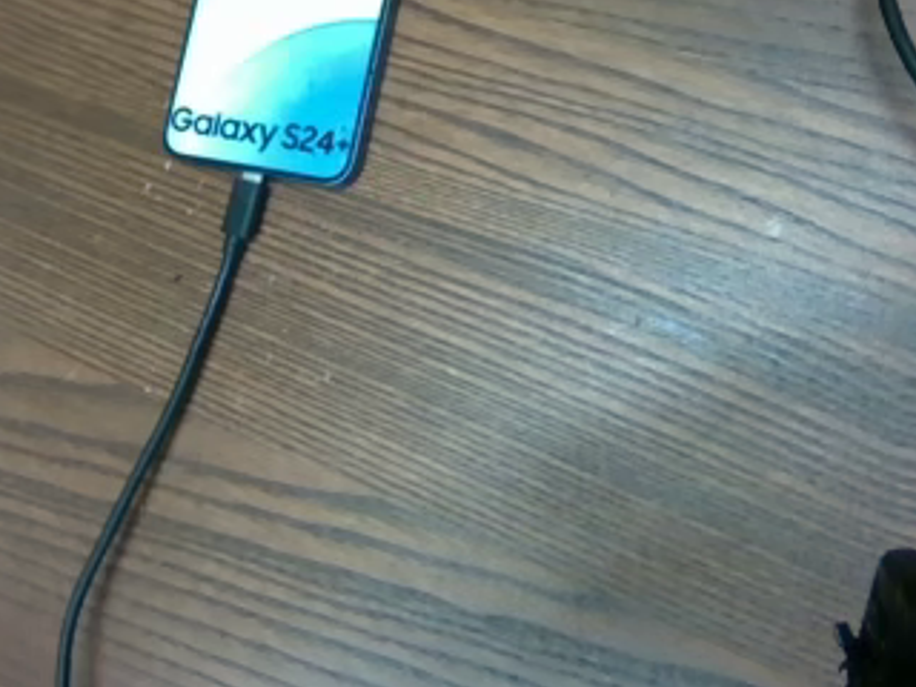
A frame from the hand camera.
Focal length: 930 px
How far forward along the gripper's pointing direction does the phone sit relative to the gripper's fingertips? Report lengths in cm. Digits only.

25.5

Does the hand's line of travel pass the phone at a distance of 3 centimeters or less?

No.

